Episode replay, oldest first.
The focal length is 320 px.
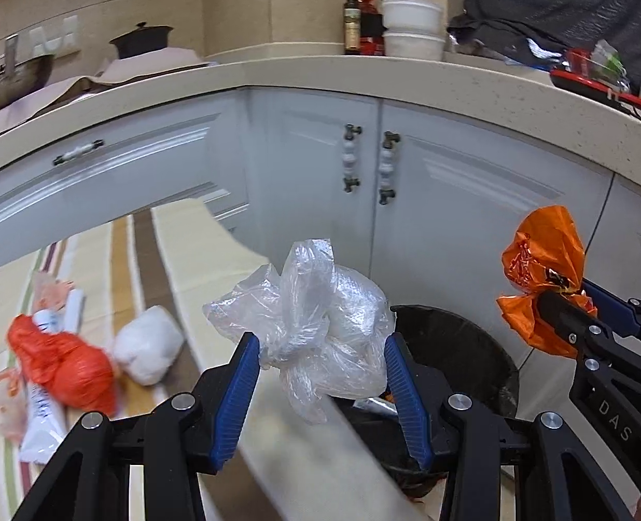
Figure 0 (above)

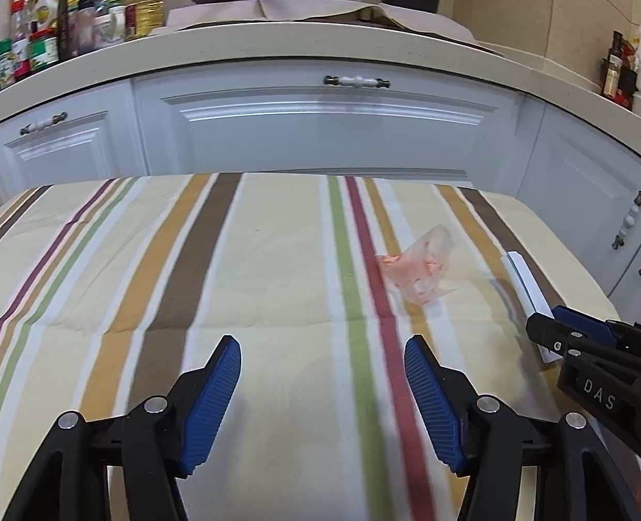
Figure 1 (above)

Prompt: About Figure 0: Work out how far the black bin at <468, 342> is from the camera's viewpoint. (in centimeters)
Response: Close to 43.6 cm.

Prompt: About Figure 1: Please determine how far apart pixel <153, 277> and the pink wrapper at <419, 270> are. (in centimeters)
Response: About 19.6 cm apart.

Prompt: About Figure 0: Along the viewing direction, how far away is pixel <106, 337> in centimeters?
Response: 21.2 cm.

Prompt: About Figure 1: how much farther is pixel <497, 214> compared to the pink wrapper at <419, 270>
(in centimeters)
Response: Looks like 8.9 cm.

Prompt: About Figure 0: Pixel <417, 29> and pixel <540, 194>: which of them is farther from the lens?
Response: Pixel <417, 29>, by depth.

